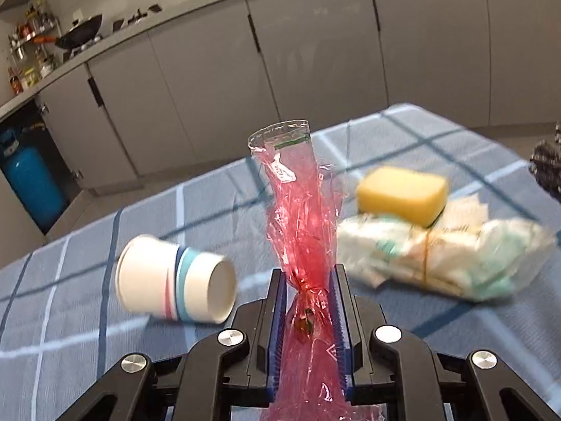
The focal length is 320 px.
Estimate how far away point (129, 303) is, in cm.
22.5
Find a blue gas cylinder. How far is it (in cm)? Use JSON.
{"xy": [34, 169], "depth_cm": 127.0}
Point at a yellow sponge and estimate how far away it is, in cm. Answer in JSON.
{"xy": [414, 197], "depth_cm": 23.3}
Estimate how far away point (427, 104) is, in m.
1.12
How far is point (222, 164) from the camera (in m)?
1.40
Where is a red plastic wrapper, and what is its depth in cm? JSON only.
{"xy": [308, 416], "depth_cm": 10.3}
